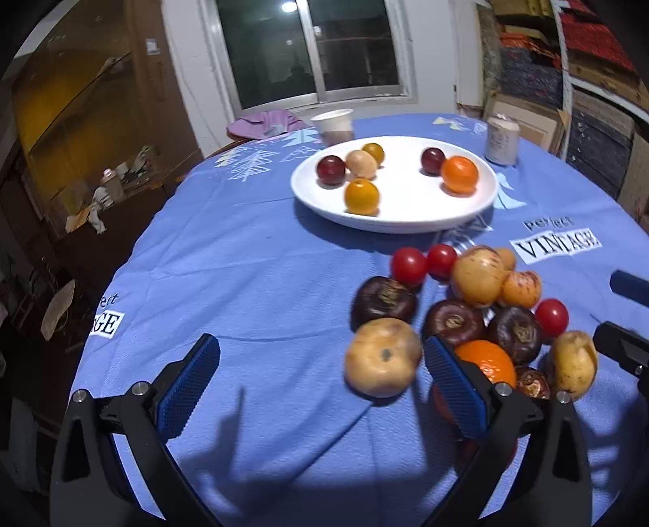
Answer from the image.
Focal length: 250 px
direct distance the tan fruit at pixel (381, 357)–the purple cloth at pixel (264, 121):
48.9 in
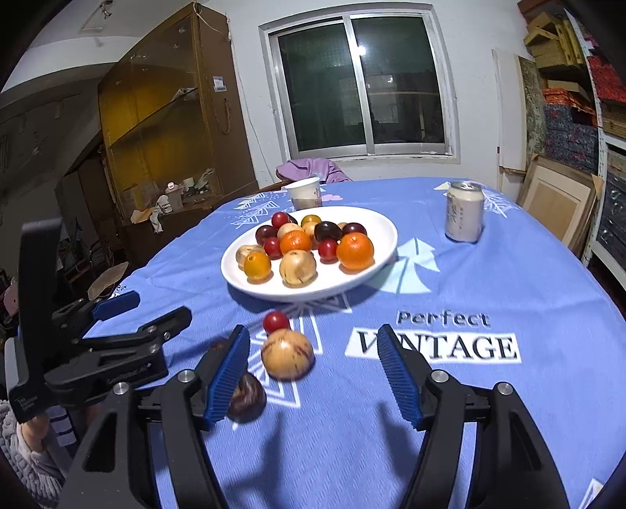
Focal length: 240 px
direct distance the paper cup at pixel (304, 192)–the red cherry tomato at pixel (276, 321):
11.9 in
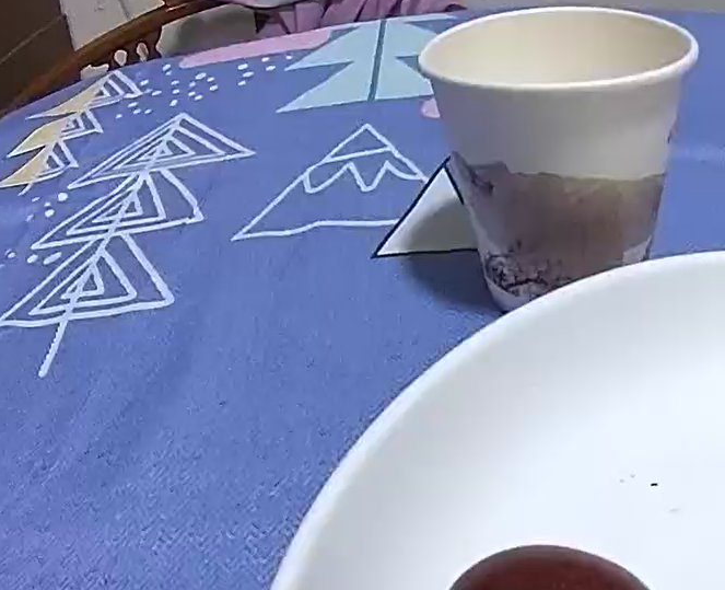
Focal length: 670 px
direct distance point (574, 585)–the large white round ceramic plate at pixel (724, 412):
3.4 in
